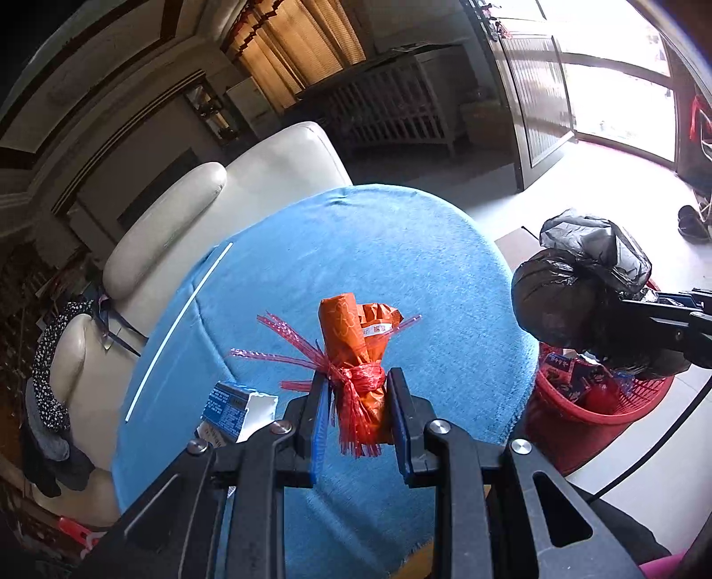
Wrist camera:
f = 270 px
> Roughly how far is pixel [257, 221] from pixel [429, 333] in the actual scene?
It's about 699 millimetres.
> What's the camera depth reading for pixel [497, 413]?
About 186 millimetres.
> How far from the camera would you say pixel [429, 333] is?
Looks like 264 millimetres.
> Can you tell how far pixel [517, 282] is from the camera?
About 131 millimetres from the camera.
> Distance between pixel [294, 454] and pixel [337, 80] please
I get 2370 millimetres.
> Under 50 millimetres from the camera, pixel [294, 454]?
No.
> need distance pixel [497, 413] to pixel [517, 282]
Just about 116 millimetres.
